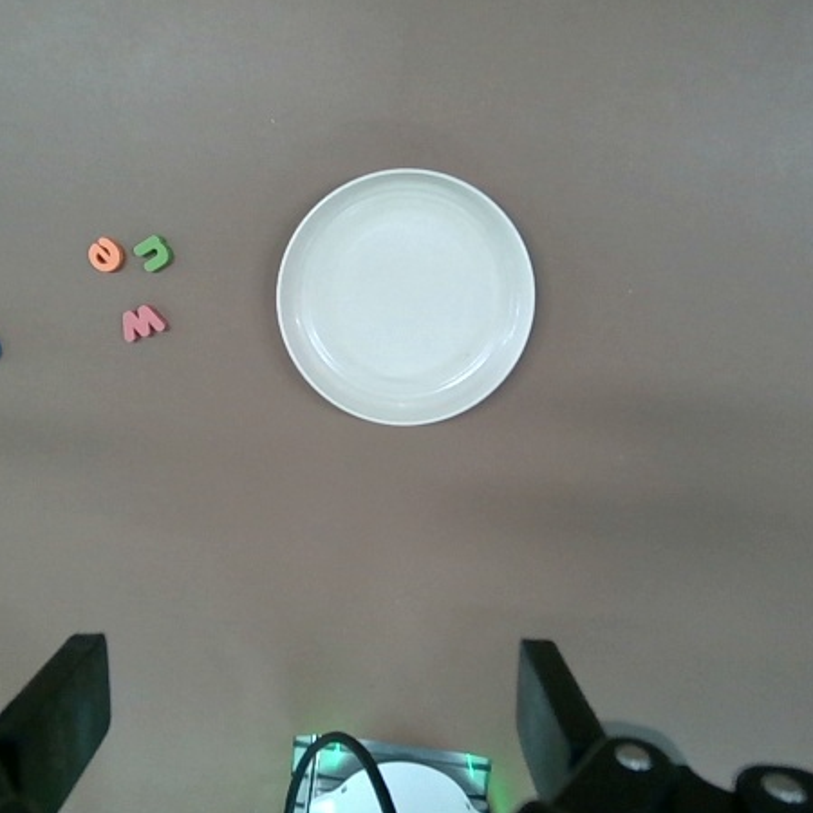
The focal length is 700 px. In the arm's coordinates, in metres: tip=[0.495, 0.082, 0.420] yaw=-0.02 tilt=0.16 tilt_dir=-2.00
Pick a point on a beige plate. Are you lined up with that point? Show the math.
Beige plate: pixel (407, 297)
Going straight down, the gripper lands at: (380, 338)
Offset right in the image ≈ 0.022 m
Offset up in the image ≈ 0.032 m
Image right, in the arm's axes = (cos(yaw), sin(yaw)) = (cos(-0.02), sin(-0.02)) = (1.000, -0.020)
Image up, in the arm's axes = (-sin(yaw), cos(yaw)) = (0.020, 1.000)
Move = offset right * image right + offset up * image up = 0.022 * (1.000, -0.020) + 0.032 * (0.020, 1.000) = (0.023, 0.032) m
Target = tip + move = (0.495, 0.082) + (0.023, 0.032) = (0.518, 0.114) m
Distance to move = sqrt(0.023^2 + 0.032^2) = 0.039 m
Lined up (within 0.02 m)? 0.039 >= 0.02, so no
